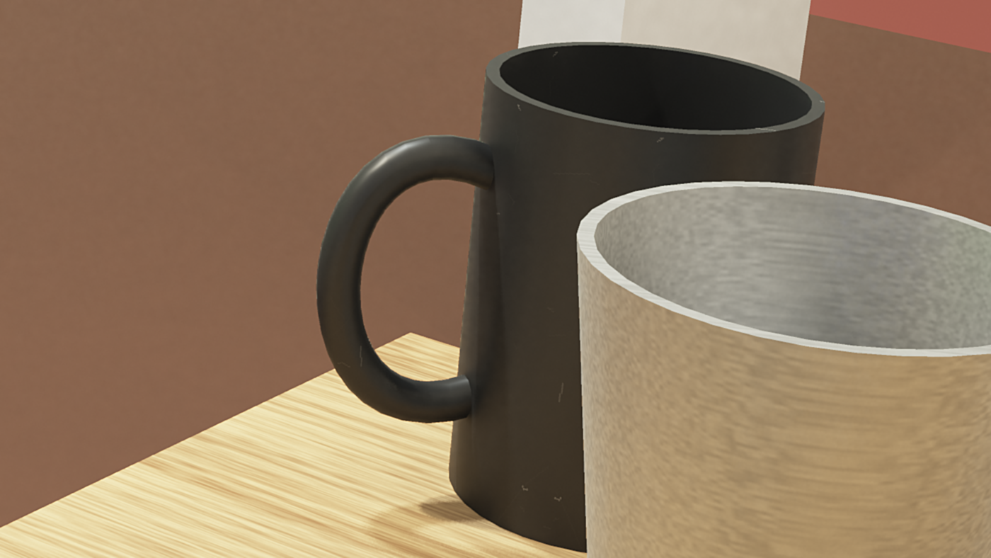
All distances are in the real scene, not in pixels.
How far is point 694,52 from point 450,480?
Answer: 118 millimeters
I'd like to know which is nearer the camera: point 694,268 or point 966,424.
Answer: Point 966,424
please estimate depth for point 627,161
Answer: 476 millimeters
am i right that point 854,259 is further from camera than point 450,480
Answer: Nope
